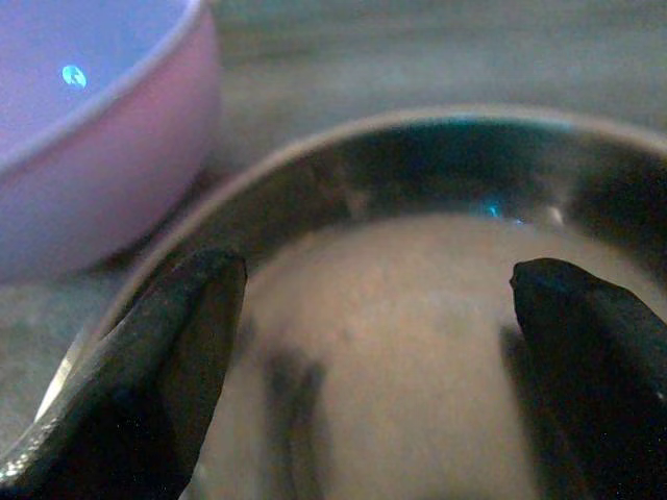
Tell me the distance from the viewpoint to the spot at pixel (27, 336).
13.8cm
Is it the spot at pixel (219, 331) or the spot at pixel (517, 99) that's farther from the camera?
The spot at pixel (517, 99)
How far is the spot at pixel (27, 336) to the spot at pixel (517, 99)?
19.4cm
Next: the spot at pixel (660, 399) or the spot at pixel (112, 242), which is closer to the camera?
The spot at pixel (660, 399)
